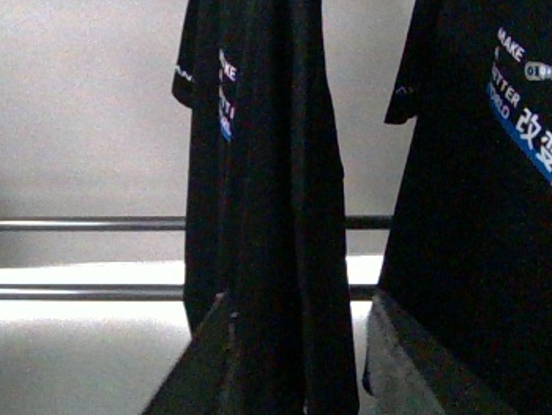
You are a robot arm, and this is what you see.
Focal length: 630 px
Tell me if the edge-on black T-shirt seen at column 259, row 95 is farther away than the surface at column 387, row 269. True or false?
false
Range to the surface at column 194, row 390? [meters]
0.078
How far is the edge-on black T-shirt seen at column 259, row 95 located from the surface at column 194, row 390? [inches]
10.4
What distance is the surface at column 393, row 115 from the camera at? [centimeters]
75.4
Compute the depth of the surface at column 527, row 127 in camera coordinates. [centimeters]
59.5
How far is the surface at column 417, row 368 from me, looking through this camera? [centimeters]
8.3
